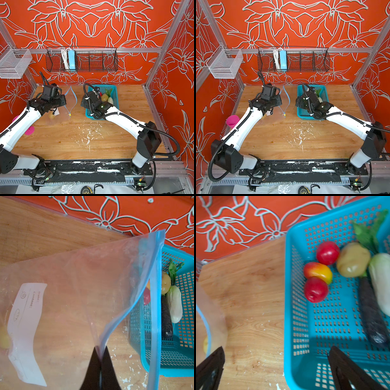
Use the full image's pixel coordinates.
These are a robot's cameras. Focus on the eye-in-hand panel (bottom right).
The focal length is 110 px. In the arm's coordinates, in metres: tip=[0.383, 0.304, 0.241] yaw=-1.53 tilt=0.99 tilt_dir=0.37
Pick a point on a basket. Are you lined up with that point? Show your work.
Basket: pixel (293, 289)
Going straight down, the gripper lands at: (315, 346)
Error right in the image: about -0.017 m
Error up in the image: about 0.114 m
Image right, in the arm's axes = (cos(yaw), sin(yaw)) = (cos(-1.53), sin(-1.53)) = (0.041, -0.999)
Image up, in the arm's axes = (-sin(yaw), cos(yaw)) = (0.999, 0.041)
Move = error right * image right + error up * image up = -0.017 * (0.041, -0.999) + 0.114 * (0.999, 0.041) = (0.113, 0.022) m
Target = tip + move = (0.383, 0.304) + (0.113, 0.022) = (0.496, 0.326) m
Distance to move = sqrt(0.113^2 + 0.022^2) = 0.115 m
Lined up (within 0.02 m)? 0.115 >= 0.02, so no
